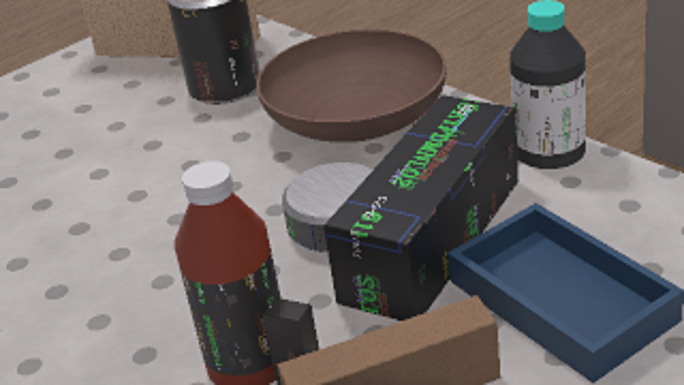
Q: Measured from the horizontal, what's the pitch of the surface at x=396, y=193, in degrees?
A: 0
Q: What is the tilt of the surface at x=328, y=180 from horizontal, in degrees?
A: 0
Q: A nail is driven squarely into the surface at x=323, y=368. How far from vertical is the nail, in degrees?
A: 1
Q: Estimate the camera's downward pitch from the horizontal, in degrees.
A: 34
